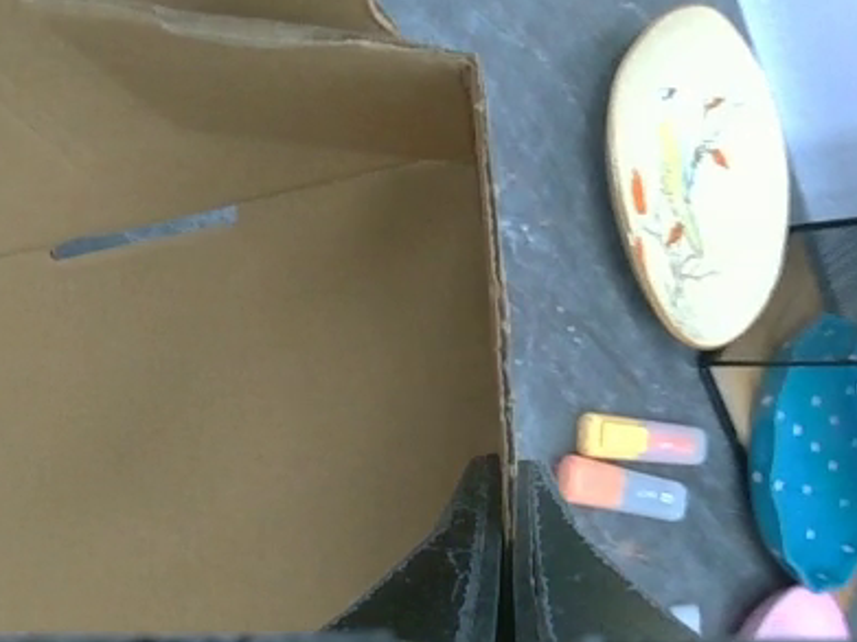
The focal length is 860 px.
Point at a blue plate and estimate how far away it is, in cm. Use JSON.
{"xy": [818, 476], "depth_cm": 61.9}
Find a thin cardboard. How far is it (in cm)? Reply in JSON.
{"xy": [97, 27], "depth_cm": 14.1}
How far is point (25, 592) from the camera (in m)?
0.21
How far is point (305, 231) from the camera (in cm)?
18.7
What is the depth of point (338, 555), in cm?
18.1
